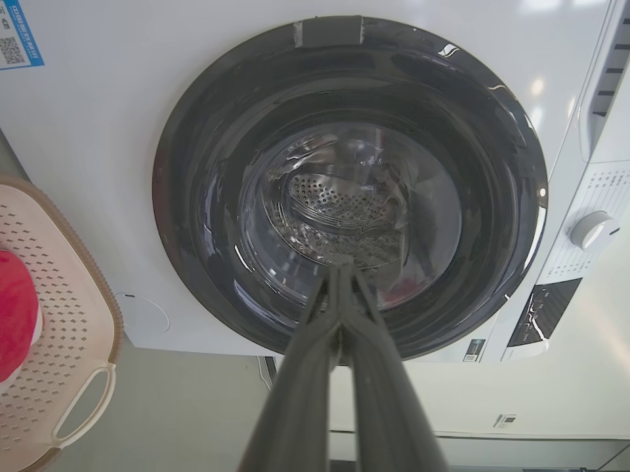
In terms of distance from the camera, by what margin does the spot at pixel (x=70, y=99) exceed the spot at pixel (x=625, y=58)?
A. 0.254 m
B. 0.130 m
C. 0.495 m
B. 0.130 m
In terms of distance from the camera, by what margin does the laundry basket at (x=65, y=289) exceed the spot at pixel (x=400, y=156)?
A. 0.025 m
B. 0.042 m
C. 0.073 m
C. 0.073 m
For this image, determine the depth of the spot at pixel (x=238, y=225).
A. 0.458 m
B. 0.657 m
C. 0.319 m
A. 0.458 m
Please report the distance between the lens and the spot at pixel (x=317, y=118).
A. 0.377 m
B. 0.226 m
A. 0.377 m
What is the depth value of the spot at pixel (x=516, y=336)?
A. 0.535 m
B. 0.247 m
A. 0.535 m
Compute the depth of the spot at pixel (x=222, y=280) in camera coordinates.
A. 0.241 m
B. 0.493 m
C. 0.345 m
B. 0.493 m
